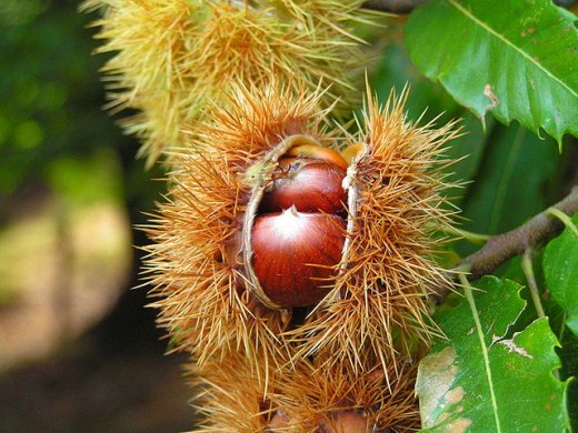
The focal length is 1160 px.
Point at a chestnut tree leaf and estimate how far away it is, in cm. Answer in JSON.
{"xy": [491, 369], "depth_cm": 30.0}
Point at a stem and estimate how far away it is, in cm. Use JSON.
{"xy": [531, 281], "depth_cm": 32.6}
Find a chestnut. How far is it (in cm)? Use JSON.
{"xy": [297, 254], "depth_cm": 30.0}
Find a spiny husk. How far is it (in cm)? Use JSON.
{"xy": [217, 231], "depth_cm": 30.8}
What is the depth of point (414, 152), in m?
0.310
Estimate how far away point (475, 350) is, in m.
0.308
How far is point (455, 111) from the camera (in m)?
0.428
